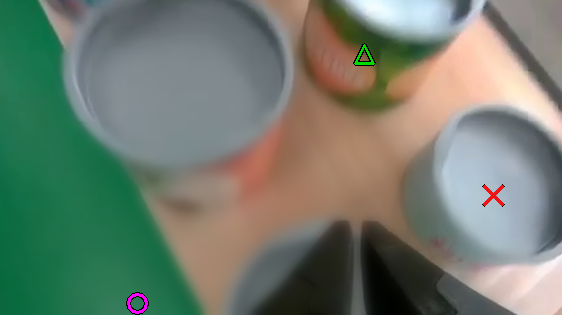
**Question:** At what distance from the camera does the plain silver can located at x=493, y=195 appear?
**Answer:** Maybe 151 millimetres.

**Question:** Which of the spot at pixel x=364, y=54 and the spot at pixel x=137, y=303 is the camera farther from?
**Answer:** The spot at pixel x=137, y=303.

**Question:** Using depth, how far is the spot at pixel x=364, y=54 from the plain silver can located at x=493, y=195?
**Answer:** 75 millimetres or so.

